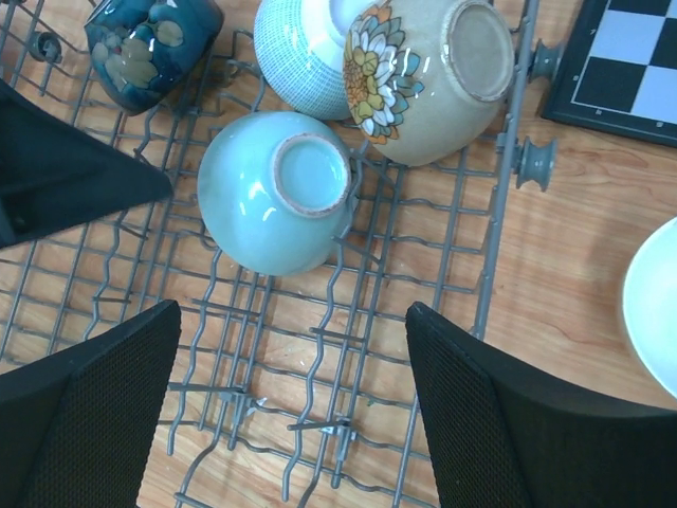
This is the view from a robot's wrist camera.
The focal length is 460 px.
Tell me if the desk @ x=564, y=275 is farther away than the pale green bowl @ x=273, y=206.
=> Yes
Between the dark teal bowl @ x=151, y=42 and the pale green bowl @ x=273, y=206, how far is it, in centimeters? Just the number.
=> 16.8
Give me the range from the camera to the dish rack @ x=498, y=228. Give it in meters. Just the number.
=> 0.241
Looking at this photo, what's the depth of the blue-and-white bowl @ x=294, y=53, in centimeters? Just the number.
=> 30.6
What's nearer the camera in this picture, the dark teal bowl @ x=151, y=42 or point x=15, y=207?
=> point x=15, y=207
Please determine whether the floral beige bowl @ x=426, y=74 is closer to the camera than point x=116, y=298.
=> Yes
